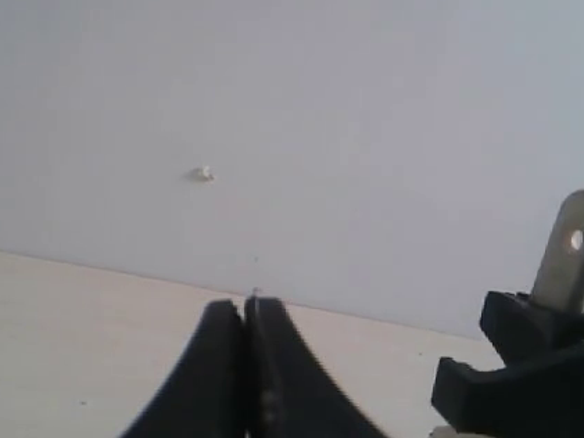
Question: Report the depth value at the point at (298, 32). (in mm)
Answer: It's roughly 673 mm from the lens.

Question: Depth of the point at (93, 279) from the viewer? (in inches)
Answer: It's about 27.3 in away.

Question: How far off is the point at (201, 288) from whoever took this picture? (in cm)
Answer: It's about 75.5 cm away.

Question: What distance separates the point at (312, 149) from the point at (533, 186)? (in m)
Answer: Roughly 0.270 m.

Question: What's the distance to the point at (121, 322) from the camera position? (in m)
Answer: Estimated at 0.629 m.

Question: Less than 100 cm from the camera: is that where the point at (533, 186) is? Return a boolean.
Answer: True

